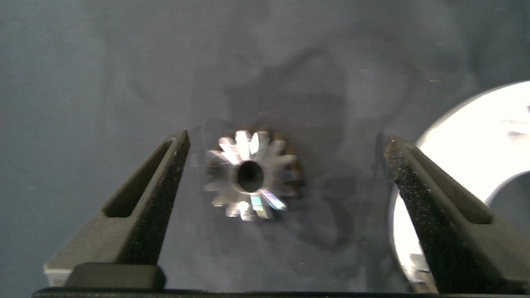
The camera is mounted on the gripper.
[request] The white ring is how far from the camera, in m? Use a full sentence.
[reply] From the lens, the white ring is about 0.130 m away.
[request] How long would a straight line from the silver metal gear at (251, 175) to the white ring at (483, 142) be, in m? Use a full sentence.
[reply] The distance of the silver metal gear at (251, 175) from the white ring at (483, 142) is about 0.114 m.
